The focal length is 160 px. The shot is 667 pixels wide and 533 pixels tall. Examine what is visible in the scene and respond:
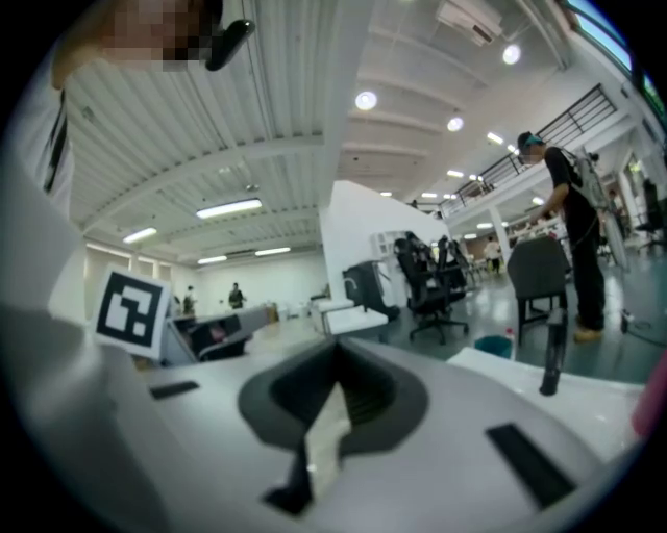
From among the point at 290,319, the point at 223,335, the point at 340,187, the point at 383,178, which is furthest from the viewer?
the point at 383,178

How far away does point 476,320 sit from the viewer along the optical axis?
155.8 centimetres

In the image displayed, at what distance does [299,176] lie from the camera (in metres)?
2.367

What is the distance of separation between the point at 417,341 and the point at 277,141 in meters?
2.850

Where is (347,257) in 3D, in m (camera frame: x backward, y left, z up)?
(-3.662, -0.222, 0.083)

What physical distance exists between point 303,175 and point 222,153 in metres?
1.260

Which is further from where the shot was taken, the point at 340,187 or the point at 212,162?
the point at 340,187

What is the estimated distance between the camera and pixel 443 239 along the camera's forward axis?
209.6cm

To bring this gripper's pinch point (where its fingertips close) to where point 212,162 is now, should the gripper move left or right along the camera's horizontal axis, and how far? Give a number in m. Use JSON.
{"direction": "left", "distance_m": 1.569}

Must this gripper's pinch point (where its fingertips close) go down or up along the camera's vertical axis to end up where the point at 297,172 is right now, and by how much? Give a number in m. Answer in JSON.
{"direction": "up", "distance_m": 1.477}

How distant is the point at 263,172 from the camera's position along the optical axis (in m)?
2.068

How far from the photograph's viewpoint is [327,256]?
3.050m

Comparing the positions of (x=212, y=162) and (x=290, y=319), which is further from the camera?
(x=290, y=319)

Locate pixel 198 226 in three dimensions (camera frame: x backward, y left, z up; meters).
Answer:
(-2.992, 3.375, 0.841)

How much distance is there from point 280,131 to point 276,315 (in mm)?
5514

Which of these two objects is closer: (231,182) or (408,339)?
(408,339)

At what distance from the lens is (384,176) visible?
7542 millimetres

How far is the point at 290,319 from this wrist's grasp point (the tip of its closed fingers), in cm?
603.5

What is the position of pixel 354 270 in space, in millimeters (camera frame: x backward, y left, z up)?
(-2586, -279, -150)

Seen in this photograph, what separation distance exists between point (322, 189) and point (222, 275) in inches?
208.63

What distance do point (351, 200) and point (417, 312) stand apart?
135.66 inches

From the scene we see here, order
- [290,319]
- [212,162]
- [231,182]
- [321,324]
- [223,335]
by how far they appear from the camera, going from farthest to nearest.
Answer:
[290,319] → [321,324] → [231,182] → [212,162] → [223,335]

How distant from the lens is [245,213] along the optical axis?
311.2cm

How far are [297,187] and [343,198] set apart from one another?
1669 mm

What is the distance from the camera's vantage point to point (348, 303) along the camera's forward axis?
212.6 centimetres

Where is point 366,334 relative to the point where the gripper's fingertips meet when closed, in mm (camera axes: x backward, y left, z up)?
(-956, -211, -482)

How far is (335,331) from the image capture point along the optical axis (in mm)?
1040
